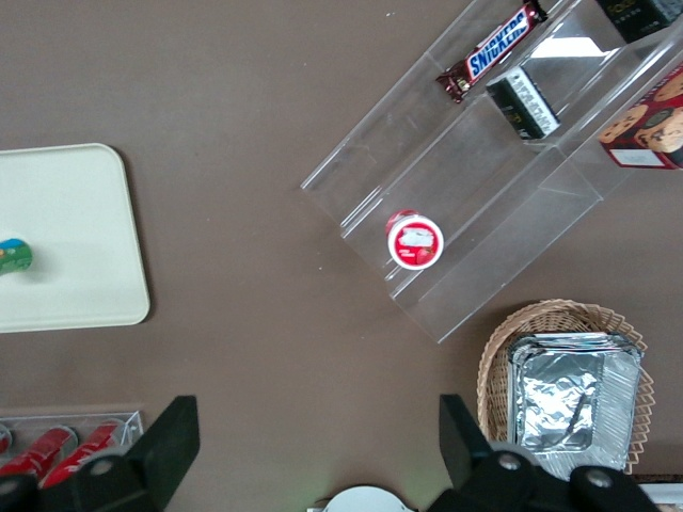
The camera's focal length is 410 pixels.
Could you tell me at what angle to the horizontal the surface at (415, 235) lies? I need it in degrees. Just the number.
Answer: 1
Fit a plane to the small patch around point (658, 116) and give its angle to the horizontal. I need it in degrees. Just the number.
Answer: 87
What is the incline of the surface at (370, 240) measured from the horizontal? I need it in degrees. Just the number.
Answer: 0
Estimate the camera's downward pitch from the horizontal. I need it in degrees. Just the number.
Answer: 77
